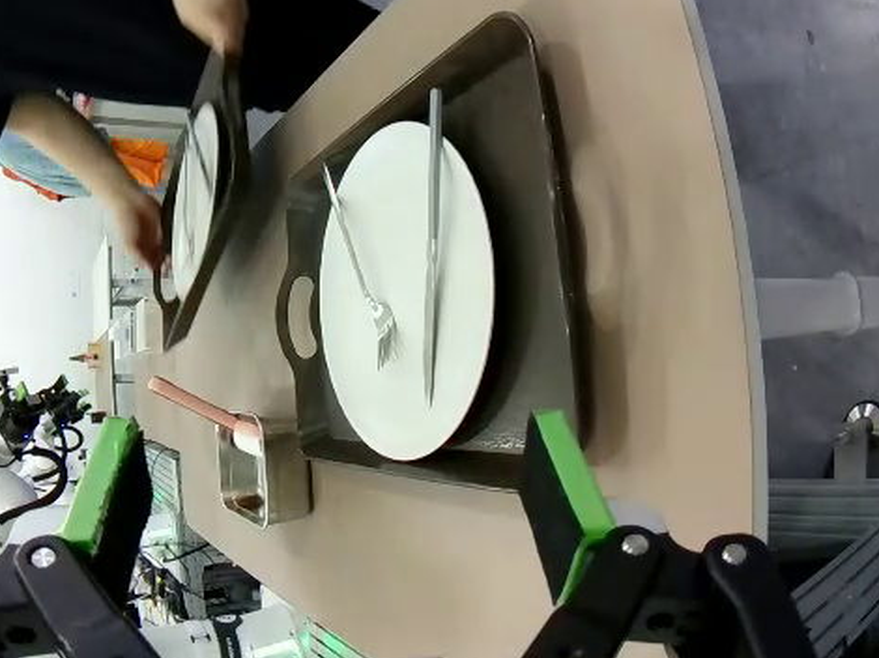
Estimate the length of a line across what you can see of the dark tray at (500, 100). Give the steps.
True span ≈ 29.0 cm
Edges: (404, 85), (443, 481)
Apparent span = √((443 - 404)² + (481 - 85)²) = 398 px
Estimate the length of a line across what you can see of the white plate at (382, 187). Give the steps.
True span ≈ 25.4 cm
Edges: (406, 122), (406, 458)
Apparent span = 458 - 122 = 336 px
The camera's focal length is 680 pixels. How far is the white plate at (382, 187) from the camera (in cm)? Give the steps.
Depth = focal length × true span / apparent span = 680 × 25.4 / 336 = 51.4 cm
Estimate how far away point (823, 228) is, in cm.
94.3
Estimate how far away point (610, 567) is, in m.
0.087
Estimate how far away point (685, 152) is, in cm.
30.9
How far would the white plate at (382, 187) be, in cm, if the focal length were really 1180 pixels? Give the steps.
Depth = focal length × true span / apparent span = 1180 × 25.4 / 336 = 89.2 cm
